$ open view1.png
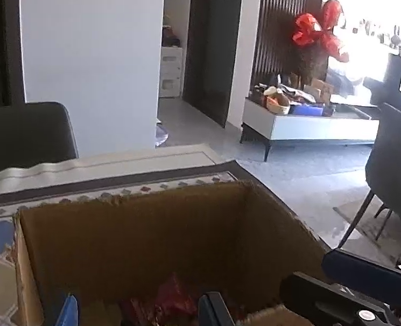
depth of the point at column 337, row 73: 2.93 meters
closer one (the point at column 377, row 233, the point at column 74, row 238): the point at column 74, row 238
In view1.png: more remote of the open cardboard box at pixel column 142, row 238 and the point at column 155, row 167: the point at column 155, row 167
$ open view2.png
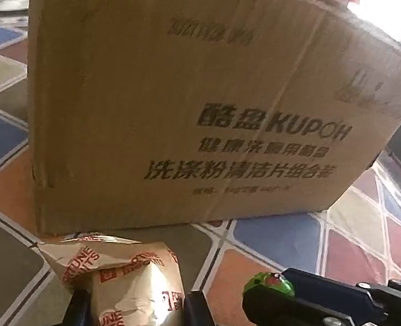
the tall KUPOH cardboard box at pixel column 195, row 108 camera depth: 0.14 meters
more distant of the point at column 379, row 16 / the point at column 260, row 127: the point at column 379, row 16
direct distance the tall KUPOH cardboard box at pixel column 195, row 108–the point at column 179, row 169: 0.04 meters
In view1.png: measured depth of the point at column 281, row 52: 2.62 meters
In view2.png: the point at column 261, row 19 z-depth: 0.11 meters
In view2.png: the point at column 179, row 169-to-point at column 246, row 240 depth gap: 0.06 meters
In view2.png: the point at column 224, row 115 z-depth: 0.14 meters
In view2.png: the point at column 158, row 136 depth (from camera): 0.14 meters
